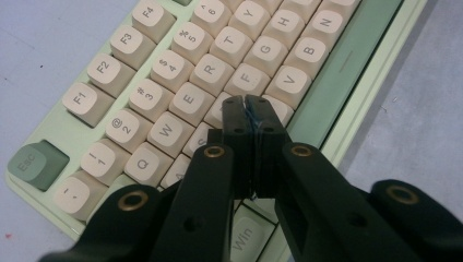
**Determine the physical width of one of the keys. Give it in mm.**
17

